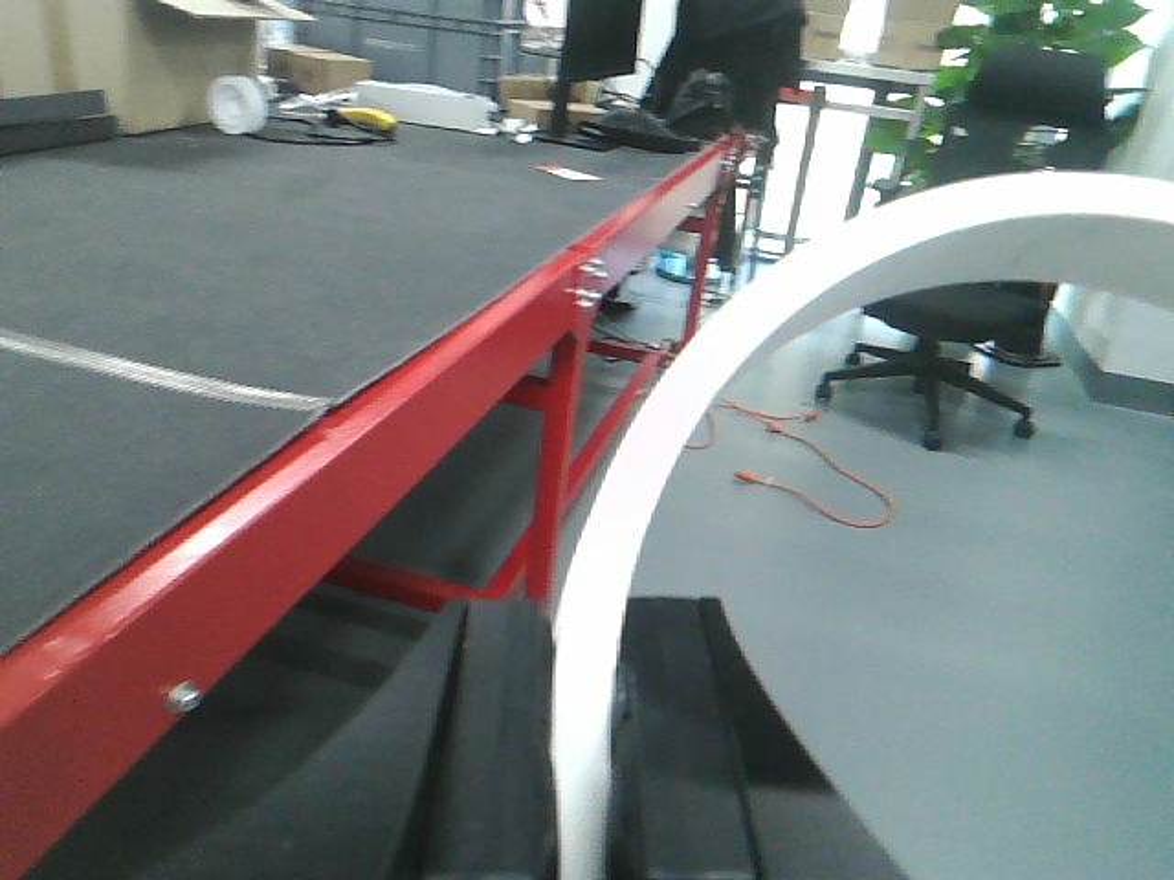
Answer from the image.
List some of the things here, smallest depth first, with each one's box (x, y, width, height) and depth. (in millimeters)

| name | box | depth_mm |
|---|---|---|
| cardboard box | [0, 0, 312, 134] | 1682 |
| white tape roll | [205, 75, 63, 61] | 1817 |
| yellow black tool | [327, 106, 71, 32] | 2038 |
| white box | [356, 81, 141, 51] | 2238 |
| cardboard box | [506, 99, 99, 29] | 2372 |

